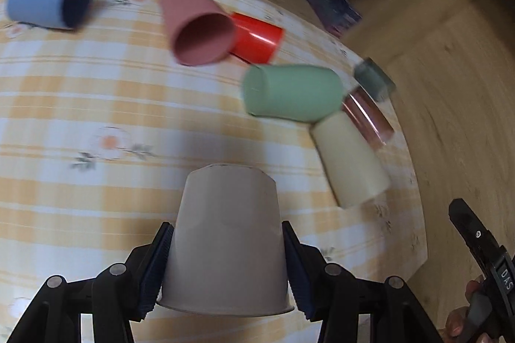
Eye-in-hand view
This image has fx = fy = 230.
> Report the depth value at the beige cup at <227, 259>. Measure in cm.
The beige cup at <227, 259> appears at a camera distance of 8.0 centimetres.
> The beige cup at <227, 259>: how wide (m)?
A grasp on the beige cup at <227, 259> requires a jaw opening of about 0.048 metres.
